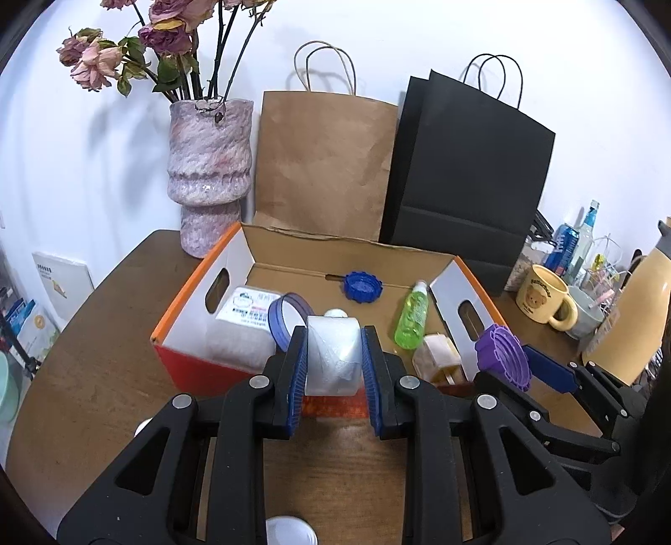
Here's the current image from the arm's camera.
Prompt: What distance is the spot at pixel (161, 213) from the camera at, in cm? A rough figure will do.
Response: 43cm

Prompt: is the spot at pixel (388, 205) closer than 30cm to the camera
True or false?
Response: False

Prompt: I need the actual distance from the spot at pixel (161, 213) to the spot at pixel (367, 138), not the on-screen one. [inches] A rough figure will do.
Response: 16in

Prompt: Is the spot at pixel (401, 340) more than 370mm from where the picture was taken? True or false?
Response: False

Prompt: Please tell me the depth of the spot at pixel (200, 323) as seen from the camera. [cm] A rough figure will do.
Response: 21cm

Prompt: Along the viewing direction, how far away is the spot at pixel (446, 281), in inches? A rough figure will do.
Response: 14in

